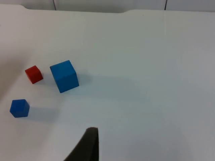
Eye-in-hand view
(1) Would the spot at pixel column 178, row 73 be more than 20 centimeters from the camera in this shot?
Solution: yes
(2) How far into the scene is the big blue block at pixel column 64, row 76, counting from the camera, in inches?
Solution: 18.2 inches, roughly.
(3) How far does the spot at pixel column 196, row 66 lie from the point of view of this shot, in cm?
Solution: The depth is 53.5 centimeters.
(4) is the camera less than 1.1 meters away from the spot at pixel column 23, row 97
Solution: yes
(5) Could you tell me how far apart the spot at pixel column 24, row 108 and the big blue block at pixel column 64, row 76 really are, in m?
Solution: The distance is about 0.110 meters.
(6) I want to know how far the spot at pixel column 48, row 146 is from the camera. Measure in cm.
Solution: Estimated at 40.7 centimeters.
